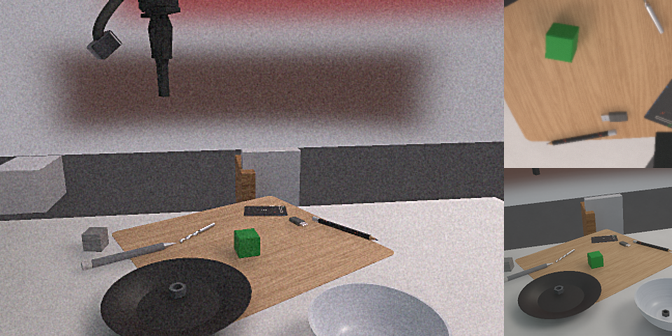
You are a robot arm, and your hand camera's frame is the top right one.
The pencil at 583,137 appears at a camera distance of 45.5 cm.
Between the USB stick at 615,116 and the block at 561,42, the nearer to the camera turns out to be the block.
The point at 570,75 sits 38.8 cm from the camera.
As the crow flies, the pencil at 583,137 to the block at 561,42 is 19.3 cm.
From the viewpoint of this photo, the point at 510,92 is 42.9 cm away.
From where the picture was taken, the point at 539,72 is about 39.4 cm away.
The distance separating the point at 510,92 and the USB stick at 615,116 is roughly 16.8 cm.
